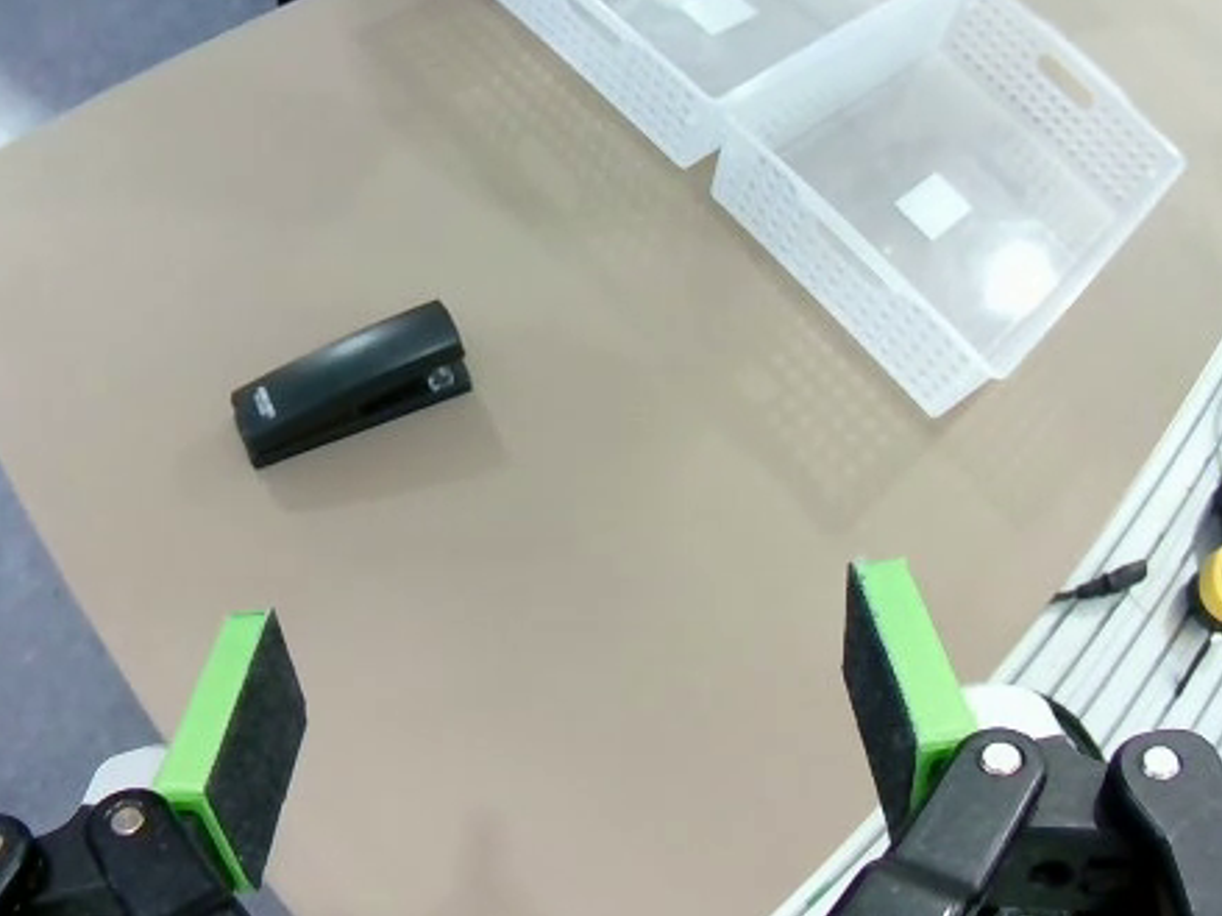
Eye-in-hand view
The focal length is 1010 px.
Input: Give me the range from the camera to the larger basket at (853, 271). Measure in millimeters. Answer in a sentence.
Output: The range from the camera to the larger basket at (853, 271) is 529 millimeters.
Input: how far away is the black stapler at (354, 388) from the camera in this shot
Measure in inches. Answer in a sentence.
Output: From the viewpoint of this photo, the black stapler at (354, 388) is 18.7 inches away.
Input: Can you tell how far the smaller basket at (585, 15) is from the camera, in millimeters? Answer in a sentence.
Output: Along the camera's viewing axis, the smaller basket at (585, 15) is 594 millimeters out.
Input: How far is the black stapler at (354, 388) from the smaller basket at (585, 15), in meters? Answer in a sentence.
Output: The segment joining the black stapler at (354, 388) and the smaller basket at (585, 15) has a length of 0.277 meters.
